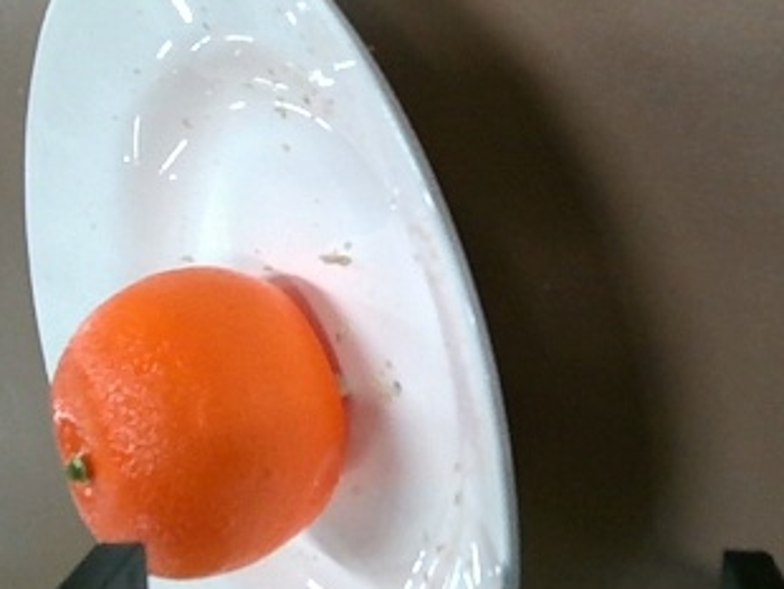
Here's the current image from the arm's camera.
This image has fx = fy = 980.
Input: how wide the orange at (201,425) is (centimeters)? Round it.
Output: about 6 cm
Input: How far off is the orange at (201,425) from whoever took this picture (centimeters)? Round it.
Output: about 21 cm
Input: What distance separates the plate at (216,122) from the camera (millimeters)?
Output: about 256 mm
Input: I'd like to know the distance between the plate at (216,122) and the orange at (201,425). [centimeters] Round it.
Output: about 8 cm
